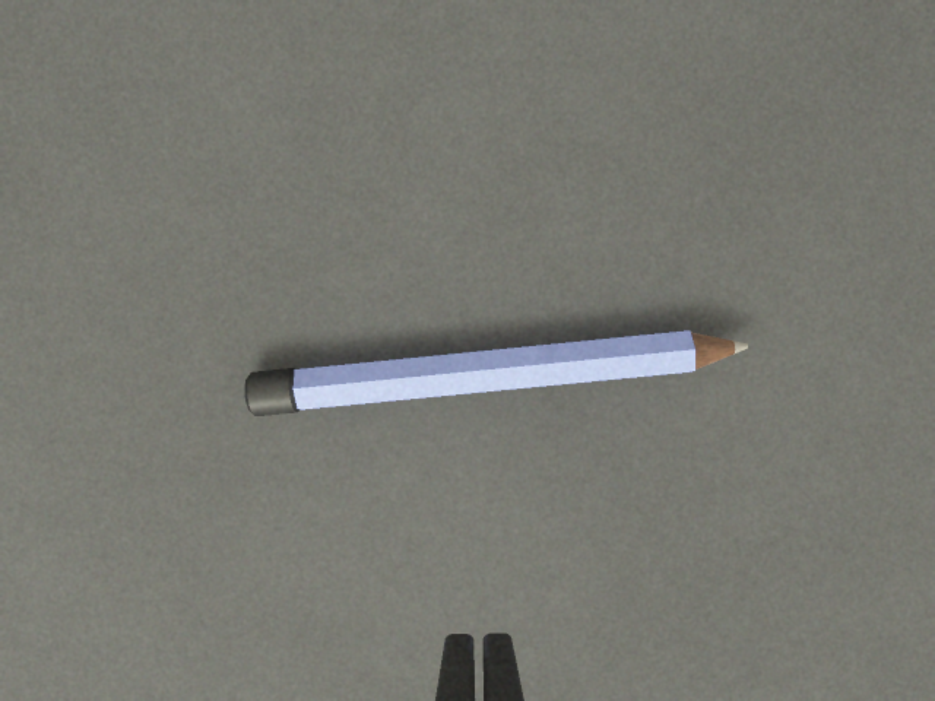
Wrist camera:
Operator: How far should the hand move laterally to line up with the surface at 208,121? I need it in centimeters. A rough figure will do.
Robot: left 6
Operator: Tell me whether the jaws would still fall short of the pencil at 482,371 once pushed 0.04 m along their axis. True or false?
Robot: True.
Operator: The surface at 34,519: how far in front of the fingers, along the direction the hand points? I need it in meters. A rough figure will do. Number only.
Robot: 0.11
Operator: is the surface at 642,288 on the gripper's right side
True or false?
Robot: True.
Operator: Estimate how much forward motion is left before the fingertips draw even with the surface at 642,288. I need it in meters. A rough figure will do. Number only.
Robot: 0.11
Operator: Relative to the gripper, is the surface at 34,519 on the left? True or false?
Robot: True.
